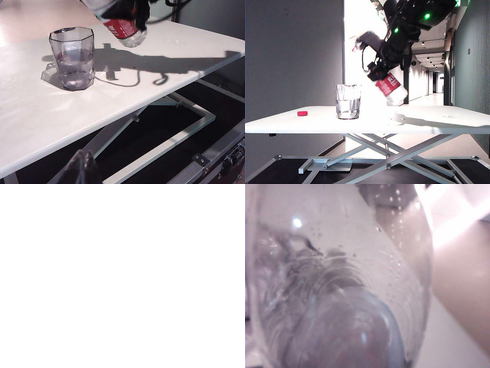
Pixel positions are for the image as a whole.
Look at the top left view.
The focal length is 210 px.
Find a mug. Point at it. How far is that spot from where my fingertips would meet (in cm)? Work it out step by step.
Where the fingertips would meet: at (84, 159), depth: about 9.5 cm
Mug: at (72, 58), depth: about 37.0 cm
Forward = object depth - fingertip depth = 37.0 - 9.5 = 27.5 cm
Right of the fingertips: about -4.8 cm
Down from the fingertips: about -6.8 cm
Straight-line distance = sqrt(forward^2 + right^2 + down^2) = sqrt(27.5^2 + (-4.8)^2 + (-6.8)^2) = 28.7 cm
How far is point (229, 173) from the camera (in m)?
0.602
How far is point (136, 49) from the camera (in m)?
0.555
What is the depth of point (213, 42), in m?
0.565
